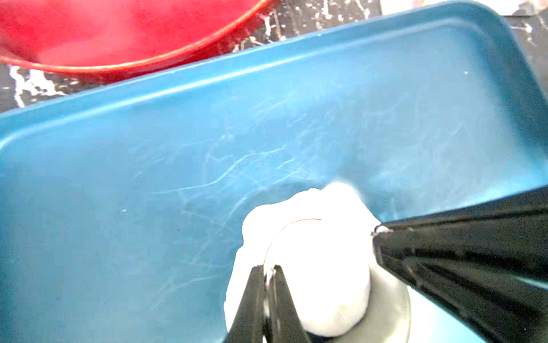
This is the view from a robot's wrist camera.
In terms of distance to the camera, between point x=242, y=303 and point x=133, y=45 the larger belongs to point x=133, y=45.
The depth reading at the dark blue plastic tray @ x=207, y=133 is 12.5 cm.
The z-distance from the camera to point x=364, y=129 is 13.0 cm.
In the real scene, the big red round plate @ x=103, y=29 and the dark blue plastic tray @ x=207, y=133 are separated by 10.4 cm, point to point.
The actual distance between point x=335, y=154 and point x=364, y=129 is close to 2.6 cm.
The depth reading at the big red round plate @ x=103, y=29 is 13.4 cm.
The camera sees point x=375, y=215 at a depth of 12.2 cm.
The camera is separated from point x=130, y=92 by 12.6 cm.
